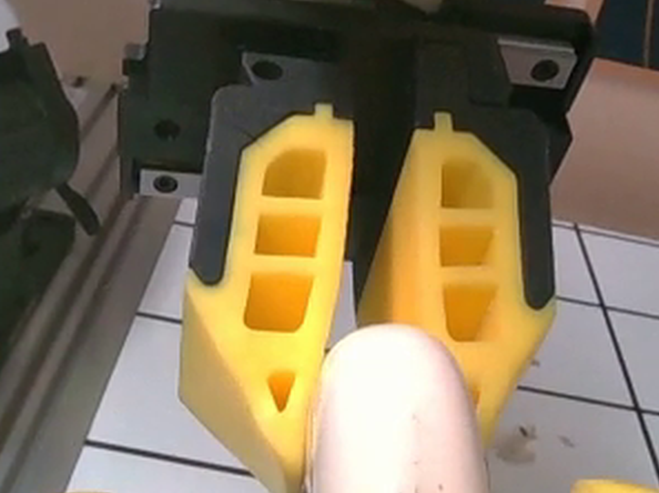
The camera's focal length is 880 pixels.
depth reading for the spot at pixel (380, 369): 11.6 centimeters.
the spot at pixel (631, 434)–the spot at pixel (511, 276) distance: 38.8 centimeters.
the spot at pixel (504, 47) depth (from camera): 18.5 centimeters.
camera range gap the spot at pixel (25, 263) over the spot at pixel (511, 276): 32.7 centimeters.
